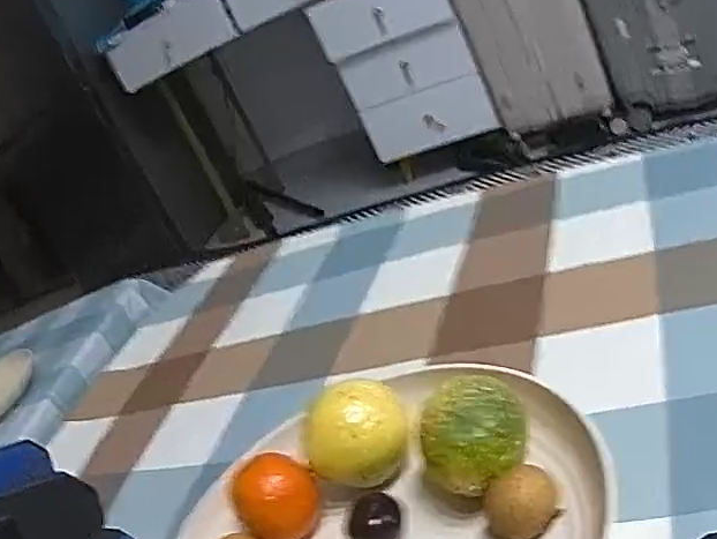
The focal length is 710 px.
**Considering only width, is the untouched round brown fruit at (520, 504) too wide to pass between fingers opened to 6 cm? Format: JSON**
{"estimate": false}

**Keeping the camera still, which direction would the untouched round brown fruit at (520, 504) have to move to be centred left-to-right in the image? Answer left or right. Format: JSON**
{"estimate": "left"}

